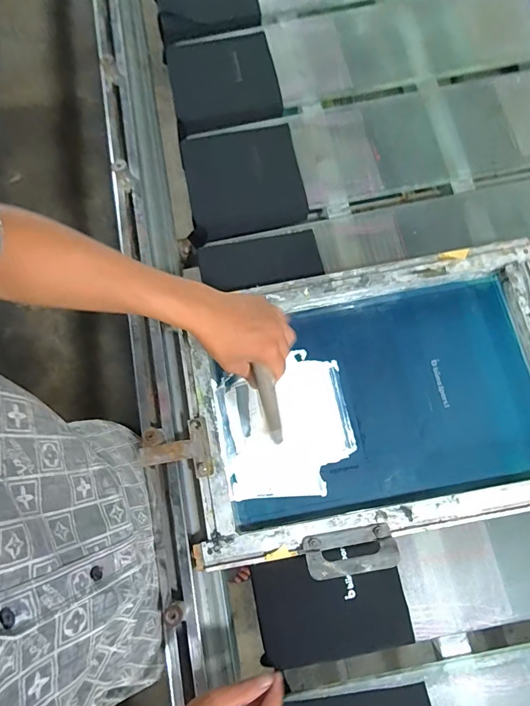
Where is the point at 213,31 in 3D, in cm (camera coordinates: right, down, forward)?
(-9.9, -62.5, 91.3)

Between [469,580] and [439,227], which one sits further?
[439,227]

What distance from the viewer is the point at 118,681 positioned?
41.1 centimetres

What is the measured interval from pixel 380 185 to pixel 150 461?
0.609 meters

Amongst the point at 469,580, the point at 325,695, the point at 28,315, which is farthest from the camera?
the point at 28,315

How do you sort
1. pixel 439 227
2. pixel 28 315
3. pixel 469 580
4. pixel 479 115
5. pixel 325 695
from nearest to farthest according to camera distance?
pixel 325 695 → pixel 469 580 → pixel 439 227 → pixel 479 115 → pixel 28 315

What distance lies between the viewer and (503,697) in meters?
0.425

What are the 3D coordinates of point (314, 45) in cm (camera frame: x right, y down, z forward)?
(10.0, -58.0, 87.6)

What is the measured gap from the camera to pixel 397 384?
596mm

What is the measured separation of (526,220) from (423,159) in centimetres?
20.8

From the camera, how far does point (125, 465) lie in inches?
20.20

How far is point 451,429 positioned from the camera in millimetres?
557

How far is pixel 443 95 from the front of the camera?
803 mm

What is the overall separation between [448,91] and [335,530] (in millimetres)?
812

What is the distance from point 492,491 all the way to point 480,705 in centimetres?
27.0

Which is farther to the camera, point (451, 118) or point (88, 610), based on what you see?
point (451, 118)

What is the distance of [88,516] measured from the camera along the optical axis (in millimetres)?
320

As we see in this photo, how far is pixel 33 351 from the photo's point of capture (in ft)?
5.081

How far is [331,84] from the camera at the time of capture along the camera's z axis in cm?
83.4

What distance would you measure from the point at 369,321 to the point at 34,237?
0.459 meters

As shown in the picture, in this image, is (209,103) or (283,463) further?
(209,103)

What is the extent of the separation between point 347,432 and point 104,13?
3.137 feet

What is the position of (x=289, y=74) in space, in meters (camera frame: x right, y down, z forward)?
(0.051, -0.514, 0.849)
